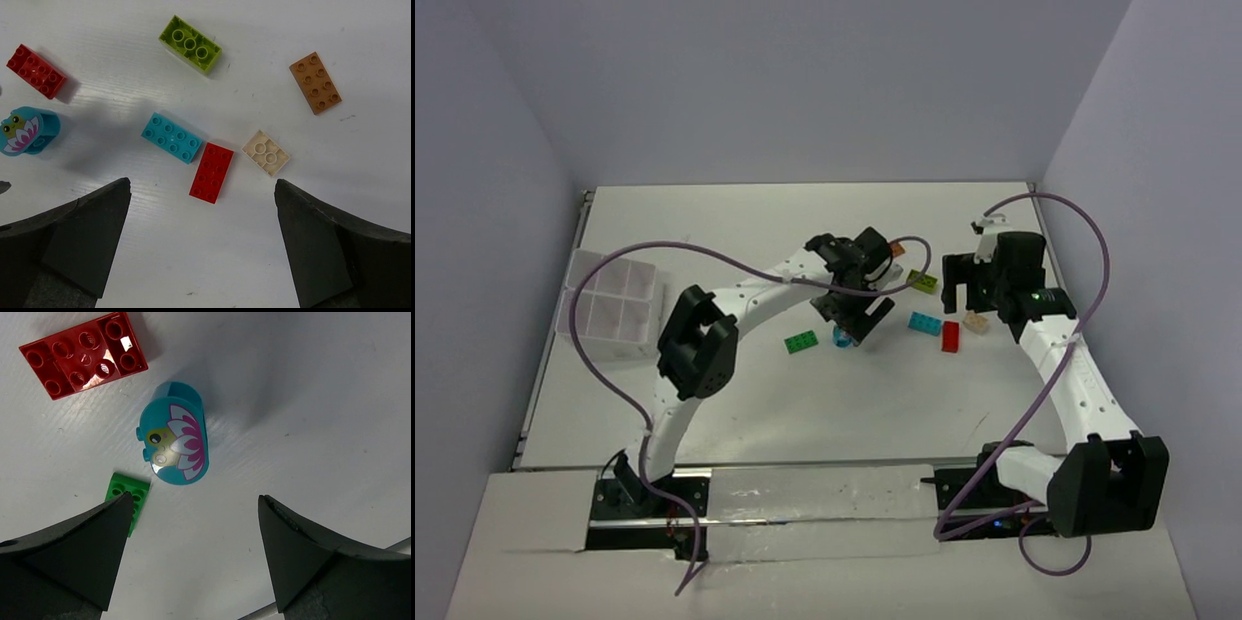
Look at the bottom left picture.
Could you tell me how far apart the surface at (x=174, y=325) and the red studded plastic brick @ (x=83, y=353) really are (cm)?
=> Roughly 5.3cm.
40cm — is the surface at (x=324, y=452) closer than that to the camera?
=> yes
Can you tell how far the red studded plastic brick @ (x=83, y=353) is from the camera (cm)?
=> Approximately 13.7cm.
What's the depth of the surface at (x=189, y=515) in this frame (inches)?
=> The camera is 9.2in from the surface at (x=189, y=515).
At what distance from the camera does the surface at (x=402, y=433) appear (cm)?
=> Close to 18.8cm.
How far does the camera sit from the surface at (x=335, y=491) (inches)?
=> 8.7in from the camera.
